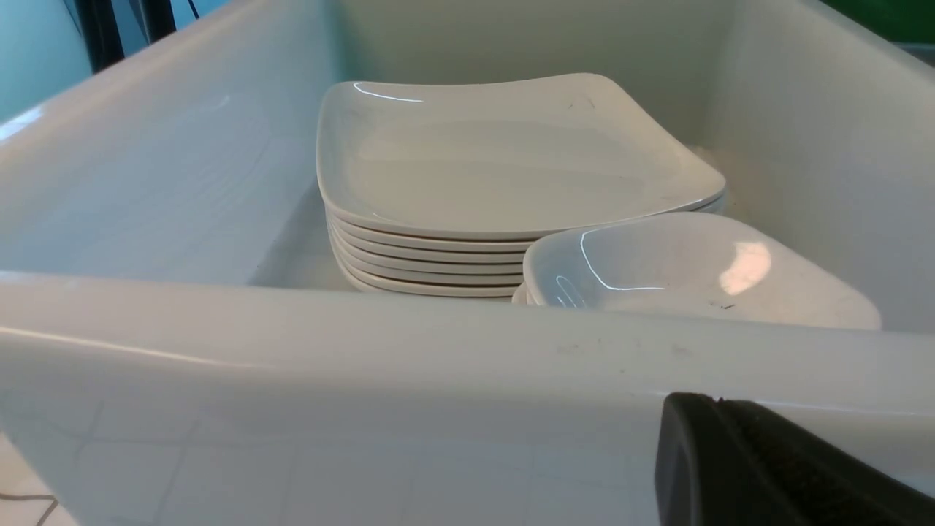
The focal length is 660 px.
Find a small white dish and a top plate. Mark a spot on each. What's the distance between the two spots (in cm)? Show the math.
Small white dish: pixel (687, 264), depth ≈ 31.3 cm
Top plate: pixel (524, 159), depth ≈ 45.6 cm
Offset in the image plane ≈ 9.9 cm
Depth offset = 45.6 - 31.3 = 14.3 cm
Straight-line distance = √(offset in the image plane² + depth offset²) = √(9.9² + 14.3²) = 17.4 cm
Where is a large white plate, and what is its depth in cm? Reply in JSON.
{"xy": [443, 280], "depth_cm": 35.5}
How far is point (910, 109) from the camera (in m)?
0.317
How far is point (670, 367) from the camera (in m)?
0.127
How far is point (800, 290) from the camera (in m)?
0.276
